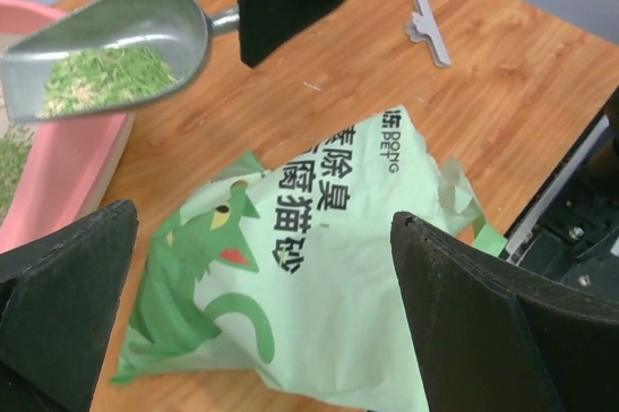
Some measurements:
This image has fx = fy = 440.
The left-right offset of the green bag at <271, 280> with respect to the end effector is 5 mm to the right.
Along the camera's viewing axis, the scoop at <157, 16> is 303 mm out.
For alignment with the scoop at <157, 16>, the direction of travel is left.
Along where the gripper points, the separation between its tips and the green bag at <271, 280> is 57 mm.
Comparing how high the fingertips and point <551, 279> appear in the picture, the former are higher.
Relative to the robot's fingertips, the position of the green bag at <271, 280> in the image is lower.
